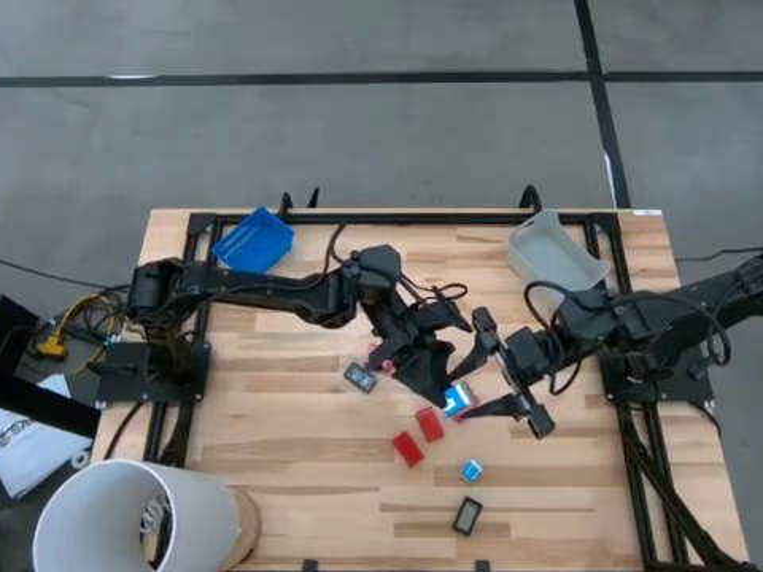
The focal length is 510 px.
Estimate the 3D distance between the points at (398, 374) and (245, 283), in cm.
24.0
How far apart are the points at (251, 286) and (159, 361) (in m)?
0.319
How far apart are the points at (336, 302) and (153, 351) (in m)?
0.372
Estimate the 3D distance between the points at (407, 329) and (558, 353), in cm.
19.5
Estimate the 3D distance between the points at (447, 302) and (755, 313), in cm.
45.5
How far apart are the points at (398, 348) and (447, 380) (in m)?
0.095
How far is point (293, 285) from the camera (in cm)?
71.3
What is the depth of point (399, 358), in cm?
65.5
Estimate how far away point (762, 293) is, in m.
0.647
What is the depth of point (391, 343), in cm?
61.6
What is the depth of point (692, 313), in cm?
64.4
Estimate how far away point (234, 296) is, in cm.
67.5
